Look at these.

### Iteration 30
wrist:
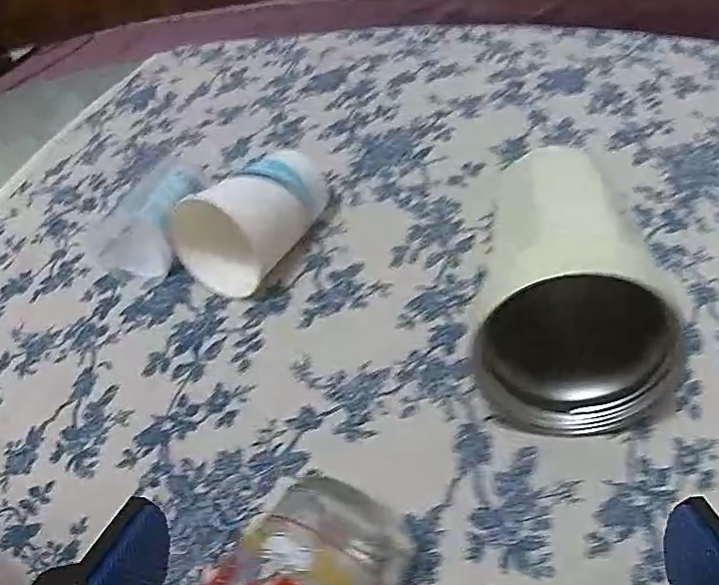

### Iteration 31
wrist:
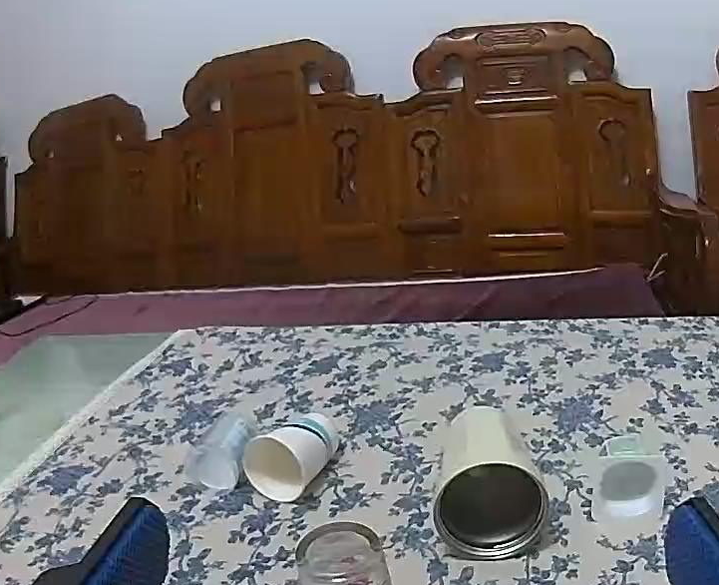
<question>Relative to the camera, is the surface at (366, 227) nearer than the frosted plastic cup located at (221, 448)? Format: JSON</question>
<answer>{"value": false}</answer>
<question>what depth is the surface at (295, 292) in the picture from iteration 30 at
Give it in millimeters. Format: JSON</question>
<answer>{"value_mm": 367}</answer>
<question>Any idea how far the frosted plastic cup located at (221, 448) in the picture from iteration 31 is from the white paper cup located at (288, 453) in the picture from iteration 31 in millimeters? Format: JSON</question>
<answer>{"value_mm": 78}</answer>
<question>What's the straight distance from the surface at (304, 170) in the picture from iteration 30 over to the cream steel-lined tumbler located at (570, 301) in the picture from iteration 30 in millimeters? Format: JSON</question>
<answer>{"value_mm": 193}</answer>
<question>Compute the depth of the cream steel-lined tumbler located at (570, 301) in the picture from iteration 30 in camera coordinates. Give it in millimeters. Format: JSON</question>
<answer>{"value_mm": 269}</answer>
